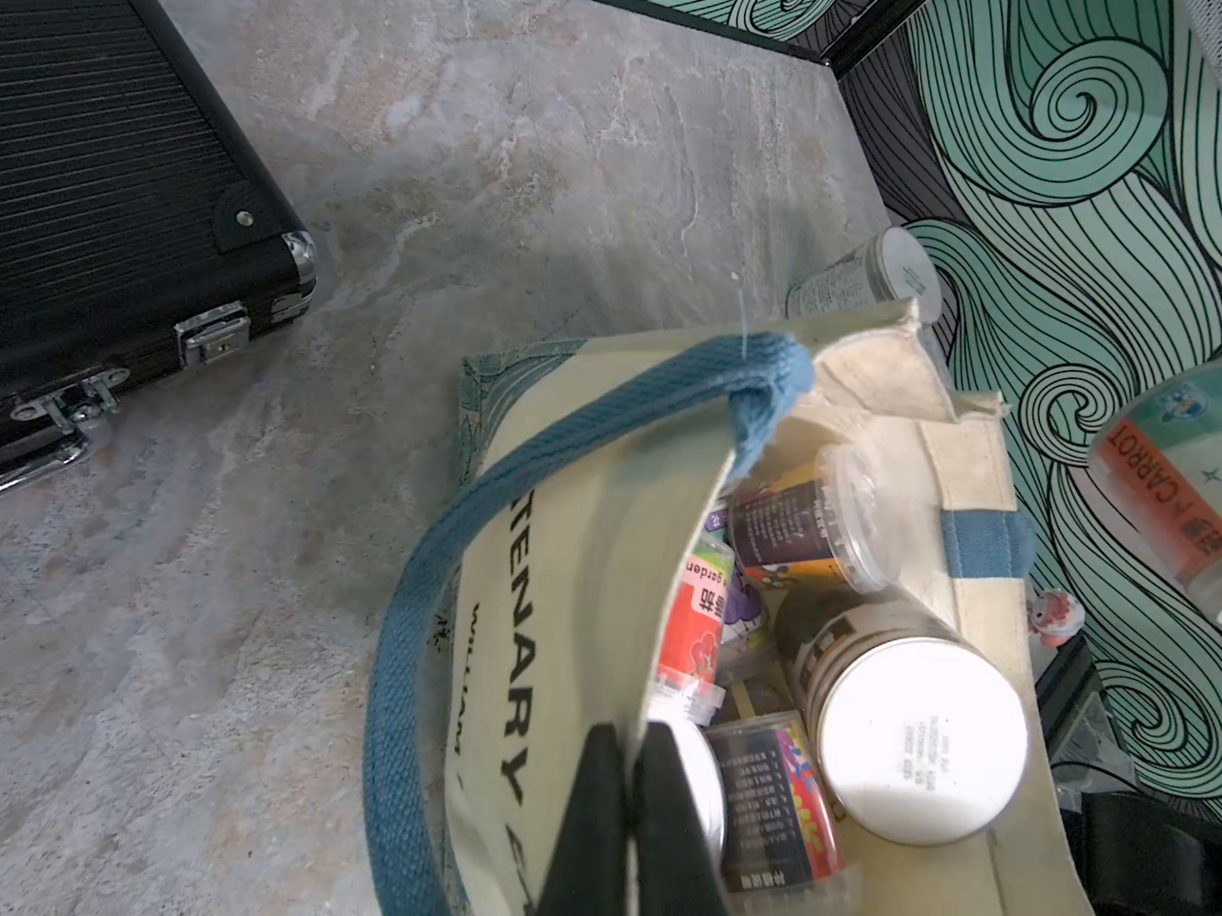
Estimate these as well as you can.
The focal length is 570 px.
> How wide should I open the fingers to get around the white-lidded jar seen at (917, 720)? Use m.
about 0.078 m
> Find the depth of the white-lidded jar seen at (917, 720). Use m.
about 0.229 m
